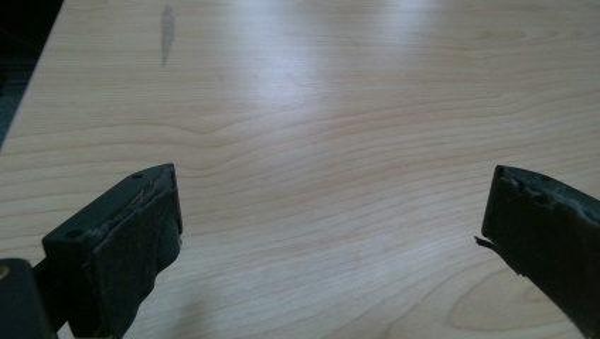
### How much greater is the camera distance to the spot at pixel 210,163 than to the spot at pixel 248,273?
about 32 mm

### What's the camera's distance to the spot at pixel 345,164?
about 164 mm

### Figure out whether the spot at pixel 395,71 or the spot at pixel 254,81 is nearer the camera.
the spot at pixel 254,81

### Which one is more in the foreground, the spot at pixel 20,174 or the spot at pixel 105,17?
the spot at pixel 20,174

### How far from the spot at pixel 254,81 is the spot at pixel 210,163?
about 74 mm

